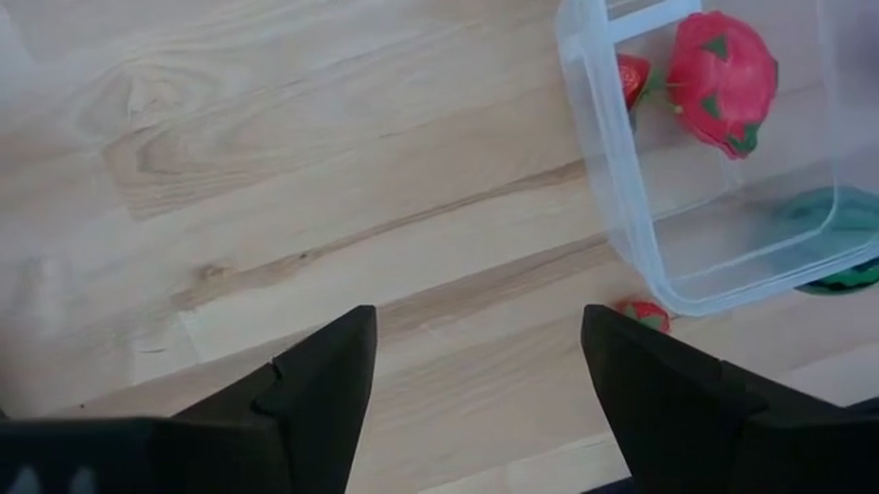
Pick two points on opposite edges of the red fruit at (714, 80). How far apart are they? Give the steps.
True size ≈ 5.3 cm
Endpoints: (670, 64), (772, 102)
Size in pixels = √((772 - 670)² + (102 - 64)²) = 109 px
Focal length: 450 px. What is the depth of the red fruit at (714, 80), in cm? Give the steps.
Distance from the camera = focal length · true size / size in pixels = 450 · 5.3 / 109 = 21.9 cm
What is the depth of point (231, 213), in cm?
25.8
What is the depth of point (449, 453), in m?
0.305
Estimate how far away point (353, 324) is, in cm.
9.3
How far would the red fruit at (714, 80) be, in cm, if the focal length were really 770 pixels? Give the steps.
Distance from the camera = focal length · true size / size in pixels = 770 · 5.3 / 109 = 37.4 cm
